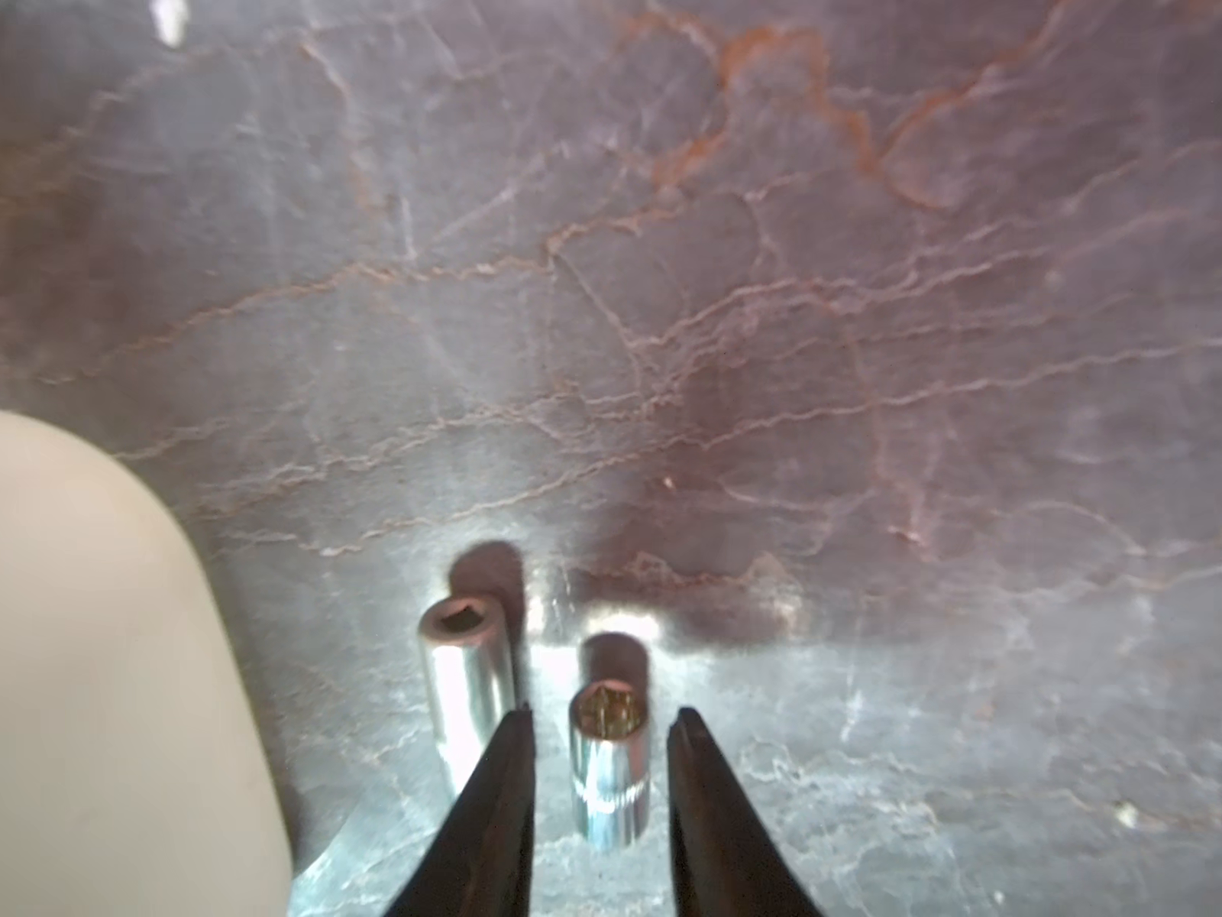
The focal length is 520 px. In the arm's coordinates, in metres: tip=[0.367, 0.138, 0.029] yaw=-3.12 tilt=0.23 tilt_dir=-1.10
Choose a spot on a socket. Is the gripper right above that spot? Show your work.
Socket: at (612, 787)
Spot straight below the gripper: (599, 725)
Error right in the picture ~ 0.003 m
Error up in the picture ~ -0.011 m
Picture right, in the arm's axes = (cos(yaw), sin(yaw)) = (cos(-3.12), sin(-3.12)) = (-1.000, -0.022)
Picture up, in the arm's axes = (-sin(yaw), cos(yaw)) = (0.022, -1.000)
Move = error right * picture right + error up * picture up = 0.003 * (-1.000, -0.022) + (-0.011) * (0.022, -1.000) = (-0.003, 0.011) m
New position = tip + move = (0.367, 0.138) + (-0.003, 0.011) = (0.364, 0.149) m
Length of the move = sqrt((-0.003)**2 + 0.011**2) = 0.011 m
Lined up (within 0.02 m)? 0.011 < 0.02, so yes
